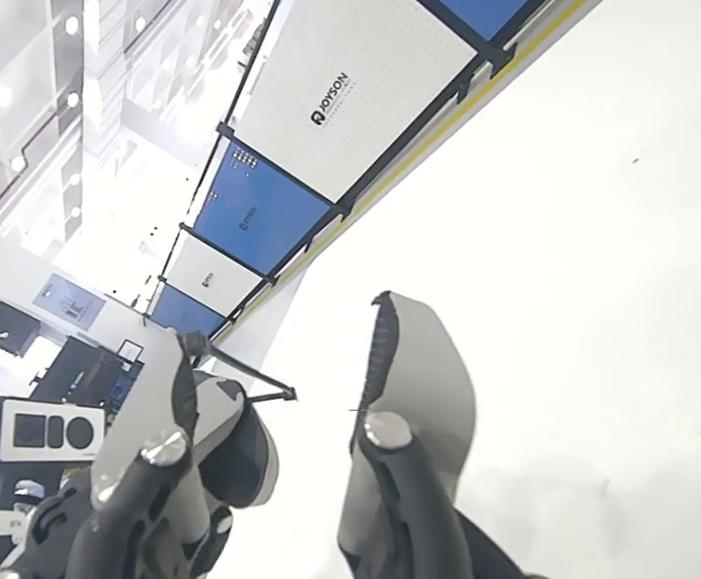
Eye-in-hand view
Which is farther from the spot the photo was taken from, pixel (x=102, y=205) or pixel (x=263, y=295)?
=> pixel (x=102, y=205)
From the camera's point of view, is pixel (x=125, y=239) more than 2.7 m away? Yes or no?
=> yes
How distant is pixel (x=395, y=141) from pixel (x=102, y=205)? In m, please. Digits only.
=> 4.71
what is distance of pixel (x=395, y=141) to the camera
In m, please. Digits only.
=> 2.69
What's the camera depth reading for pixel (x=7, y=254)? In m, please. Digits only.
=> 3.99
What's the depth to pixel (x=471, y=204)? In m, please. Digits only.
=> 0.40
Camera-to-pixel (x=627, y=487) range? In m, please. Digits only.
=> 0.17
Estimate the real-world distance between pixel (x=471, y=204) and pixel (x=7, y=254). In m, please. Digits only.
=> 4.93
